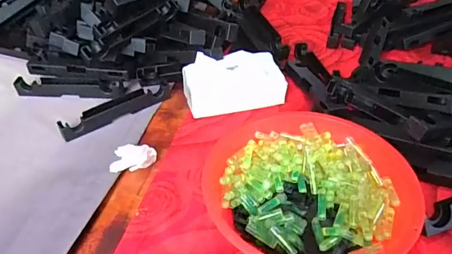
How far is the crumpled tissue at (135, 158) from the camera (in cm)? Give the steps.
Endpoints: (110, 163), (156, 160)
Actual size ≈ 6.7 cm
Size in the image = sqrt((156 - 110)^2 + (163 - 160)^2) = 46 px
Focal length ≈ 390 px
Depth = focal length * actual size / size in the image = 390 * 6.7 / 46 = 56.8 cm
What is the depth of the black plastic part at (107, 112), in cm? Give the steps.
Endpoints: (60, 132), (172, 86)
Actual size ≈ 20.8 cm
Size in the image = sqrt((172 - 60)^2 + (132 - 86)^2) = 121 px
Depth = focal length * actual size / size in the image = 390 * 20.8 / 121 = 67.0 cm
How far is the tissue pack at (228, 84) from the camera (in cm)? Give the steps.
Endpoints: (183, 90), (283, 74)
Actual size ≈ 17.5 cm
Size in the image = sqrt((283 - 183)^2 + (90 - 74)^2) = 101 px
Depth = focal length * actual size / size in the image = 390 * 17.5 / 101 = 67.6 cm
